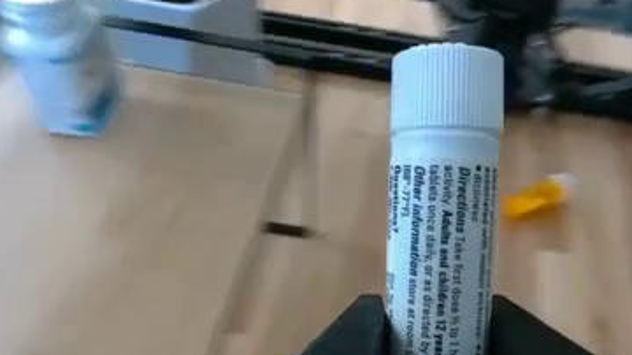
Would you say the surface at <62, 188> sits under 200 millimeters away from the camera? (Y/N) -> N
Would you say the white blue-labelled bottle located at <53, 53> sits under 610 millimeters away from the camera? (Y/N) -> Y
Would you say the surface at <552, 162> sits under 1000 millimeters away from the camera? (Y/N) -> Y
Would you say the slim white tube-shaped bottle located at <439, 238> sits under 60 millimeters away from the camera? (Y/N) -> N
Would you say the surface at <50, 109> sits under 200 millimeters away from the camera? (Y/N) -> N
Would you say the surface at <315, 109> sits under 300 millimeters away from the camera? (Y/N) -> N
